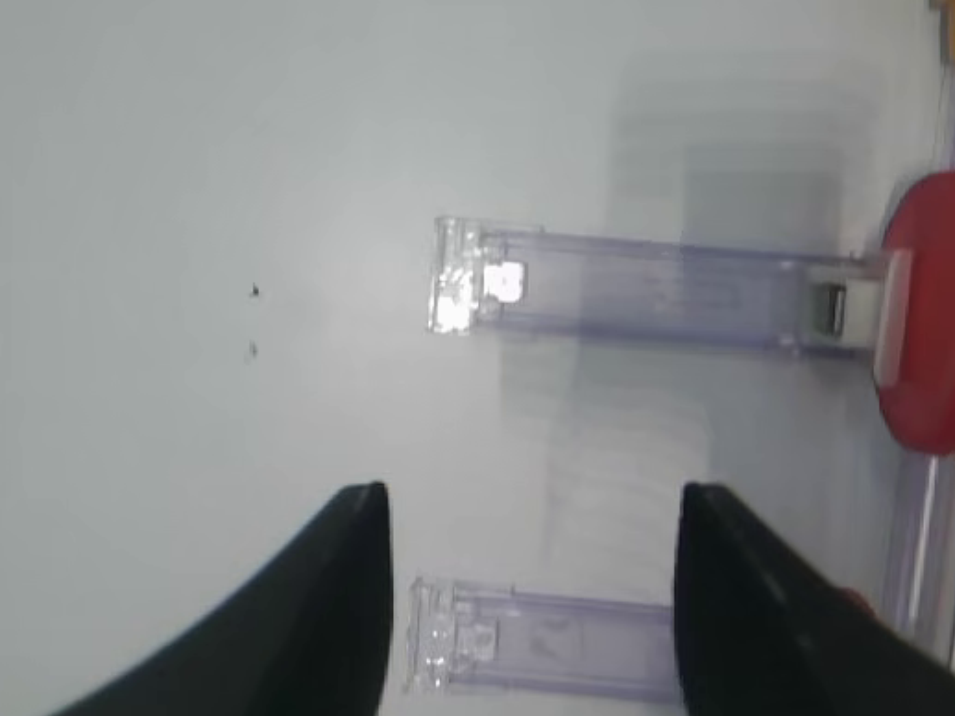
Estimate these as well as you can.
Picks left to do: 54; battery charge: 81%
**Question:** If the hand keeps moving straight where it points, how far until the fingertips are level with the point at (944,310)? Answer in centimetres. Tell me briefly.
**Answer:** Still 12.8 cm.

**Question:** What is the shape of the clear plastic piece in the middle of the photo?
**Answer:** A long, narrow rectangle

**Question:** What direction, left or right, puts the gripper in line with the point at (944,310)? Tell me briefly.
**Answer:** Hmm, right.

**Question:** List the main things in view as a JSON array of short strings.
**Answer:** ["two dark gripper fingers", "upper clear plastic strip", "lower clear plastic strip", "red rounded object", "pale grey-white surface"]

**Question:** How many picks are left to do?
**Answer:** There are 54 picks left to do.

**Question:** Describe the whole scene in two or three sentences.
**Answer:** Two dark, blurry gripper fingers reach in from the bottom of the view over a pale grey-white surface. Two clear plastic strips with a purplish tint lie across the surface, one above the other. A red rounded object sits at the right edge, beside the end of the upper strip.

